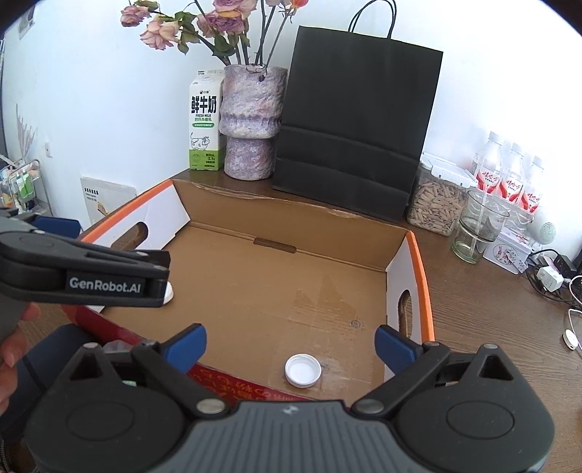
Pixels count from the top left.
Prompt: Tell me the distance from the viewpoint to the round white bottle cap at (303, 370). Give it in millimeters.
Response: About 224 millimeters.

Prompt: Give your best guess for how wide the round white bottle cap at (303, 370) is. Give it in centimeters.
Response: Something like 3.3 centimeters.

